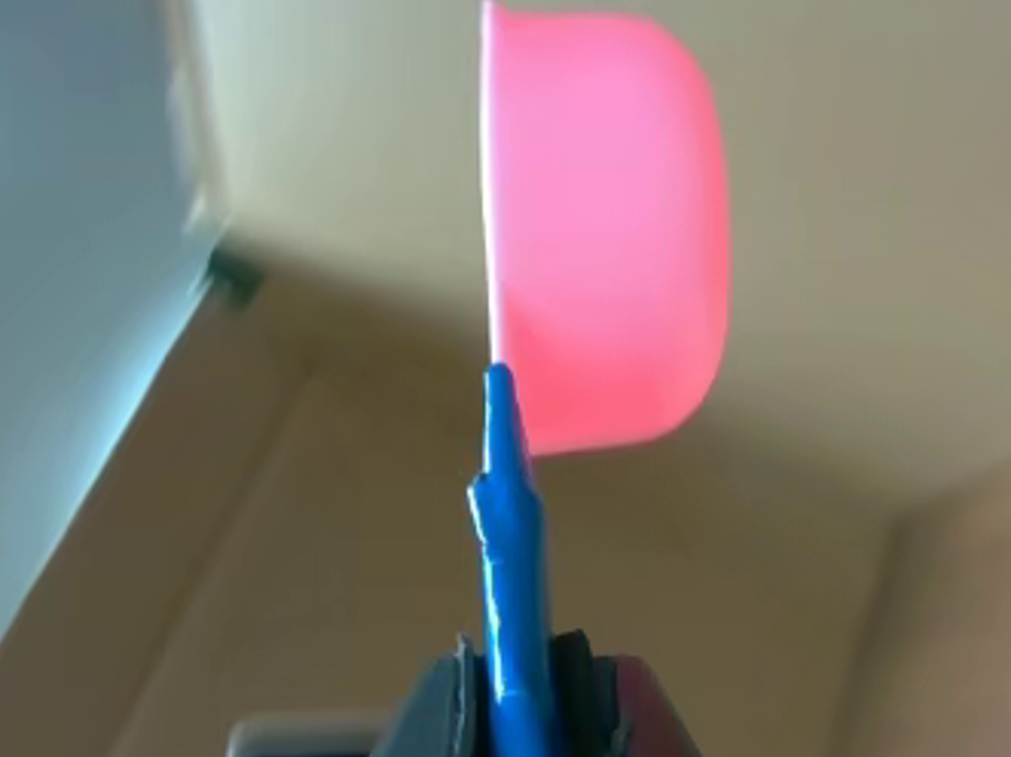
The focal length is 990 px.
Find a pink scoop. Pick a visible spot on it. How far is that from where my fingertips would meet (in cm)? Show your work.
Where the fingertips would meet: pixel (543, 703), depth ~ 9.5 cm
Pink scoop: pixel (600, 123), depth ~ 13.1 cm
Ahead = object depth - fingertip depth = 13.1 - 9.5 = 3.6 cm
Right of the fingertips ~ 0.7 cm
Down from the fingertips ~ -6.4 cm
Distance = sqrt(ahead**2 + right**2 + down**2) = sqrt(3.6**2 + 0.7**2 + (-6.4)**2) = 7.4 cm
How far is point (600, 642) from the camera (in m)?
0.922
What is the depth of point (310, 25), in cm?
71.0
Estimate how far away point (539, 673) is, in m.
0.079
